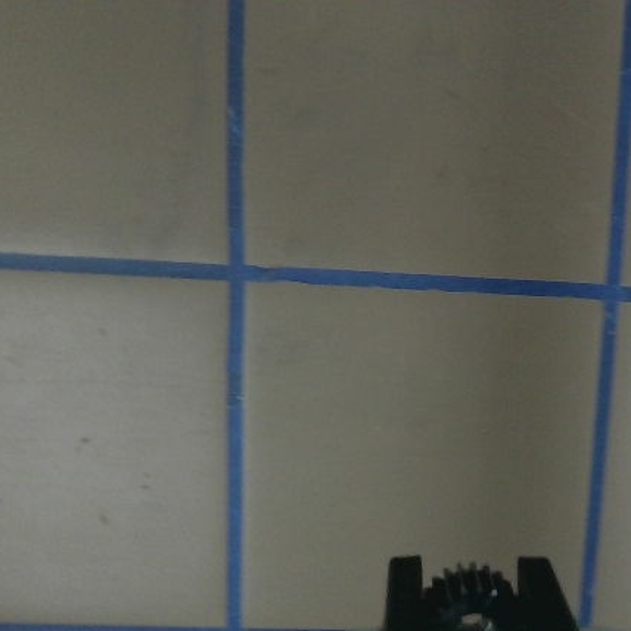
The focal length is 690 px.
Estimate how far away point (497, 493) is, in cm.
45.7
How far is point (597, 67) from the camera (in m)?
0.422
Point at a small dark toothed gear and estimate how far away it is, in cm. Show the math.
Pixel: (469, 600)
Opposite edges: (431, 623), (510, 614)
Apparent size = sqrt((510 - 431)^2 + (623 - 614)^2) = 80 px
Real size ≈ 1.6 cm
Distance from the camera = focal length * real size / apparent size = 690 * 1.6 / 80 = 13.8 cm
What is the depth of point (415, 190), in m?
0.426
